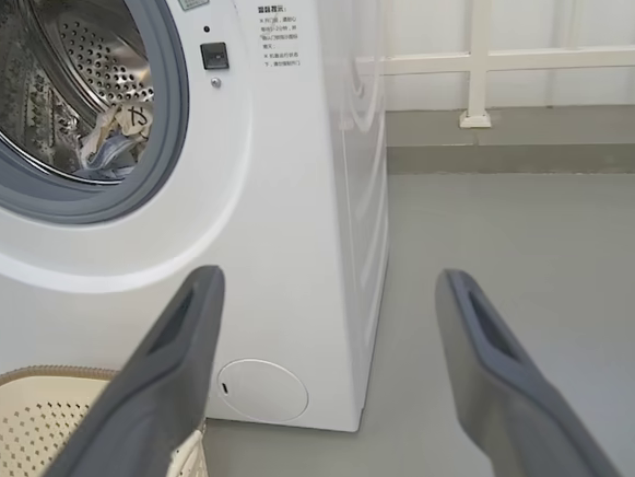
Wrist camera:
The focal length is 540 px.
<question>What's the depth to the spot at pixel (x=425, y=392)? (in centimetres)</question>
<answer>Around 68.9 cm.</answer>
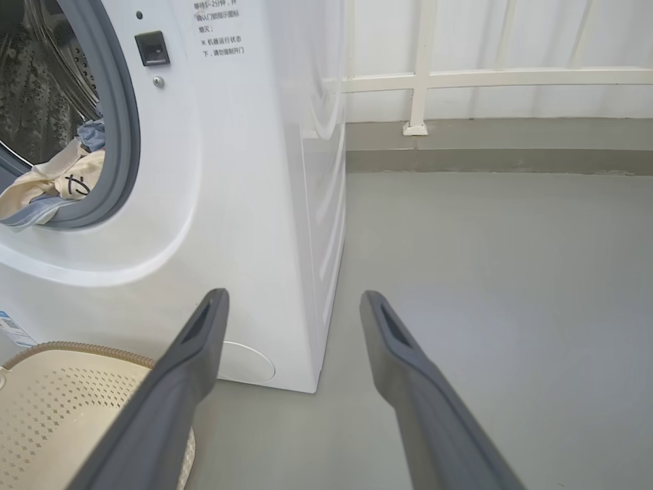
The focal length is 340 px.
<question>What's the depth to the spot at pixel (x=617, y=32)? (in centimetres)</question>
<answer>Around 88.0 cm.</answer>
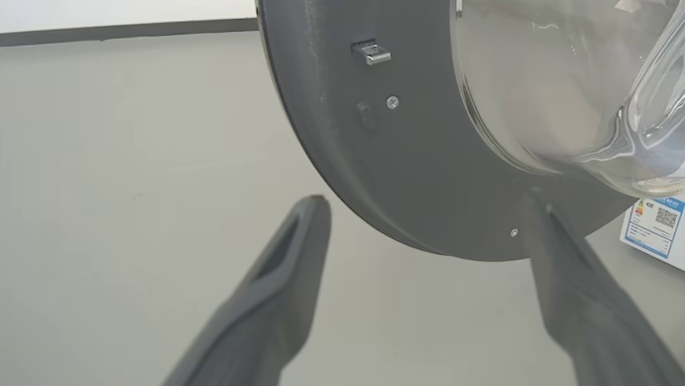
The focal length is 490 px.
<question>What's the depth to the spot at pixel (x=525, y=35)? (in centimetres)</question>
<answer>Around 22.6 cm.</answer>
